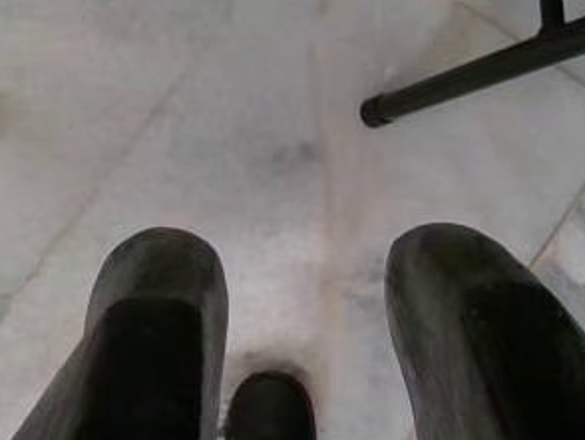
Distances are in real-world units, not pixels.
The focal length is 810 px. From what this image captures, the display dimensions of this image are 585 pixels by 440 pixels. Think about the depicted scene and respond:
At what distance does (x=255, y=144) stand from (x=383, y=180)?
10.8 cm

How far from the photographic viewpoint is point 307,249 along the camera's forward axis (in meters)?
0.655

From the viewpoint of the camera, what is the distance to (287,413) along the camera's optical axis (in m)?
0.615

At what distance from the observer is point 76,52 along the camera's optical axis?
0.668 metres

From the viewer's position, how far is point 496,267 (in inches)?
3.34

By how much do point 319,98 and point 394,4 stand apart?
101mm

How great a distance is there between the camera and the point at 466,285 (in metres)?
0.081

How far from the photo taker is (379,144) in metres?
0.661

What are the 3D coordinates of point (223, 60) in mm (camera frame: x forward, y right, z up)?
(666, -57, 132)

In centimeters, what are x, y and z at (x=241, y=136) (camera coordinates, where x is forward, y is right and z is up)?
(66.1, -4.1, 6.9)

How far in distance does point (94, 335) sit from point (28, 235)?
609mm

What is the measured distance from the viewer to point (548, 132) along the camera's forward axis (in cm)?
66.3

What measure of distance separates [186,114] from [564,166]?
1.026ft

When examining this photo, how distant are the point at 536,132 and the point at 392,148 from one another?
0.388 ft

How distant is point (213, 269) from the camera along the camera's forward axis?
0.094 m

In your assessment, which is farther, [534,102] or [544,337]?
[534,102]

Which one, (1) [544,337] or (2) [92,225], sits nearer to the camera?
(1) [544,337]

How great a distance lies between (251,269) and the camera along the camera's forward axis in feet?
2.147

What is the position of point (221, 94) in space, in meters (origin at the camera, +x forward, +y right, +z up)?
(0.664, -0.058, 0.104)

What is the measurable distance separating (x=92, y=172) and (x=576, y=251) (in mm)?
400

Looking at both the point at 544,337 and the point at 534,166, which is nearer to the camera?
the point at 544,337
